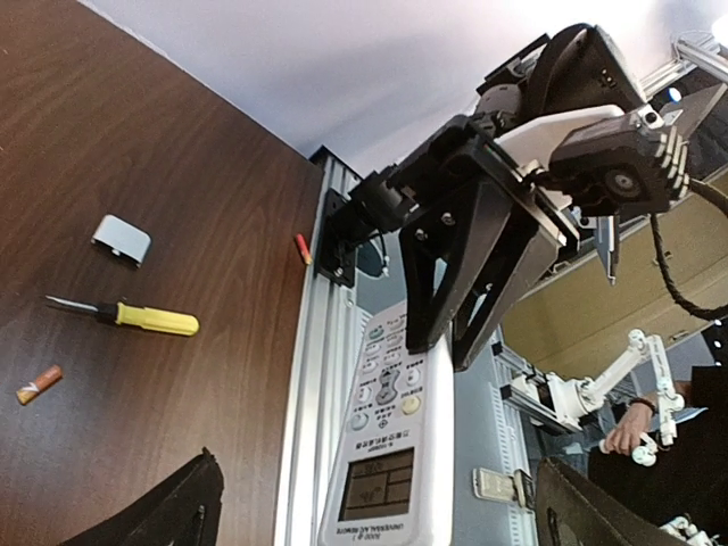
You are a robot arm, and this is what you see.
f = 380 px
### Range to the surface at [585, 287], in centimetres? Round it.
approx. 257 centimetres

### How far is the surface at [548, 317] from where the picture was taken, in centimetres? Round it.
approx. 271 centimetres

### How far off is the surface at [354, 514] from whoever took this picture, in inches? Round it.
approx. 4 inches

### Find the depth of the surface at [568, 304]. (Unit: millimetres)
approx. 2635 millimetres

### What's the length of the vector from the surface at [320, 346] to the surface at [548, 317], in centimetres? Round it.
approx. 265 centimetres

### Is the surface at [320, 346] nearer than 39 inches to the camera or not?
yes

